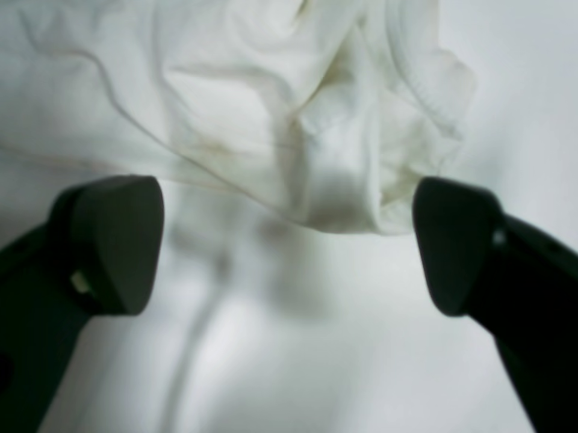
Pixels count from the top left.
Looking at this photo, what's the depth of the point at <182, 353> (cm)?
18.8 cm
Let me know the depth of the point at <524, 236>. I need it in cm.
6.2 cm
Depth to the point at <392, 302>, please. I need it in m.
0.193 m
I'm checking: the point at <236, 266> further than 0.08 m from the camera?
yes
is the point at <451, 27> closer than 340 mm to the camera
yes
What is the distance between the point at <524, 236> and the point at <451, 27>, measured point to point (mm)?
192 mm
